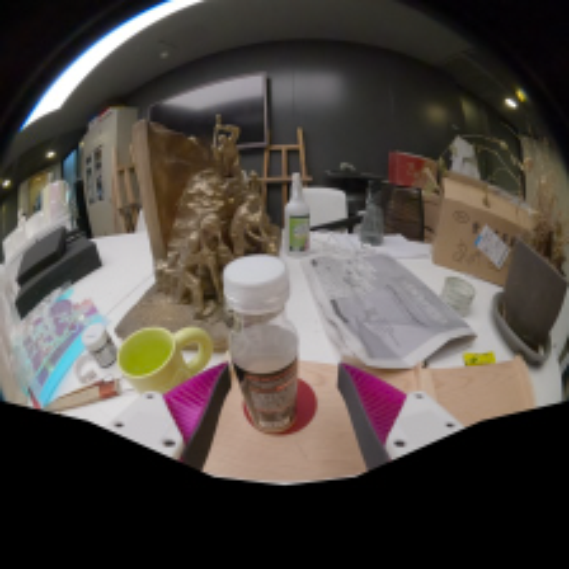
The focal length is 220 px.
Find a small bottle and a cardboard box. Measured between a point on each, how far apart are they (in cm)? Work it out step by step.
Small bottle: pixel (262, 341), depth ≈ 13.2 cm
Cardboard box: pixel (466, 214), depth ≈ 45.2 cm
Difference across the image ≈ 58.4 cm
Depth difference = 45.2 - 13.2 = 32.0 cm
Distance = √(difference across the image² + depth difference²) = √(58.4² + 32.0²) = 66.6 cm
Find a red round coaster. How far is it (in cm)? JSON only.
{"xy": [306, 394], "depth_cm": 25.4}
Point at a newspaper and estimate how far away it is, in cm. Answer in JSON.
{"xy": [377, 311], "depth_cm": 38.5}
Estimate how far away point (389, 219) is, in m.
1.564
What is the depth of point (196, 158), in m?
0.485
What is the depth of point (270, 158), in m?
1.964
